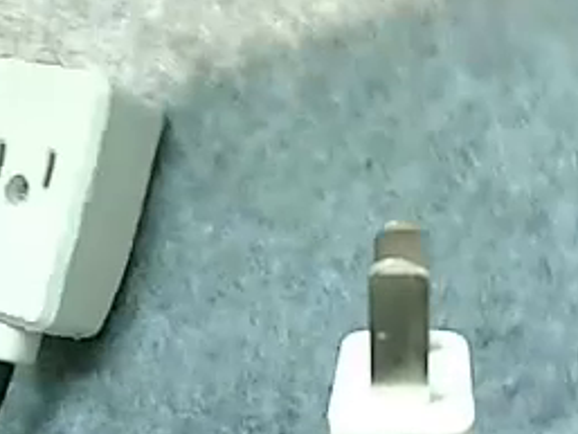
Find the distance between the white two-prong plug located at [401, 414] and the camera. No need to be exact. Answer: 11 centimeters
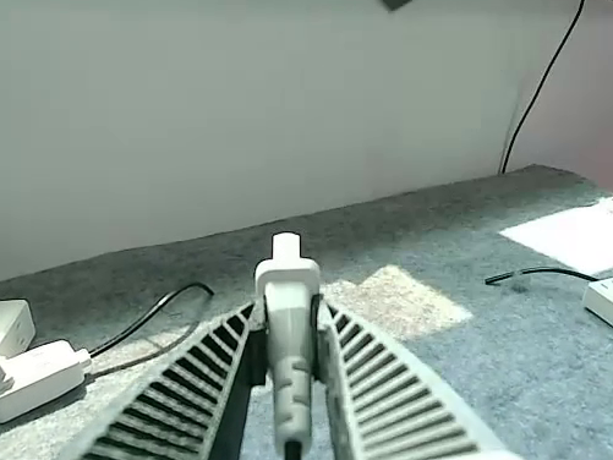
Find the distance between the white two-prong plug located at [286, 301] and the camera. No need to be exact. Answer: 13 centimeters
